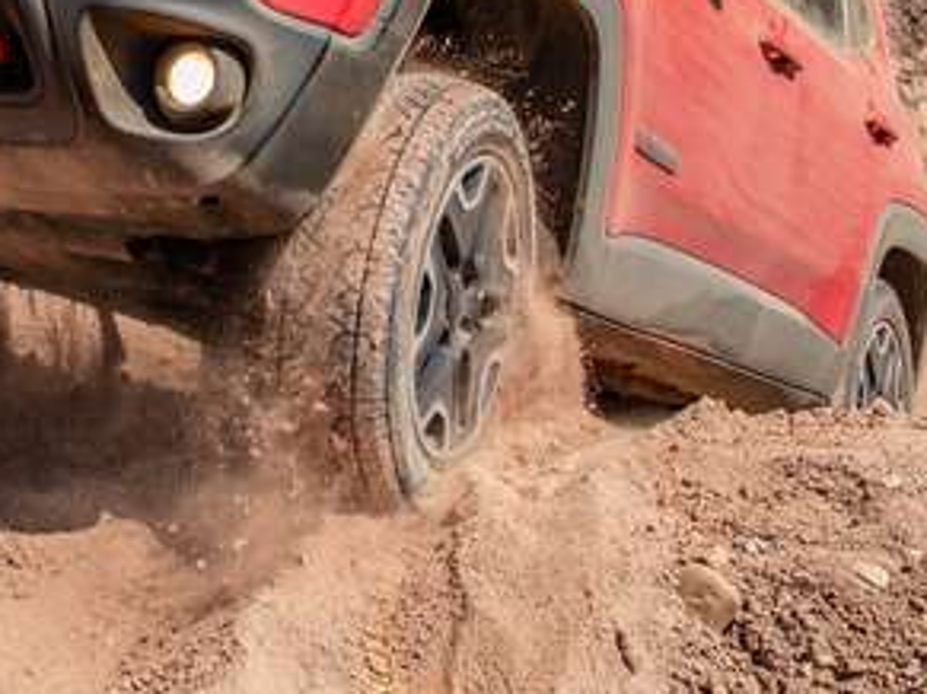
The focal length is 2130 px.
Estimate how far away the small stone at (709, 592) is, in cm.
287.0
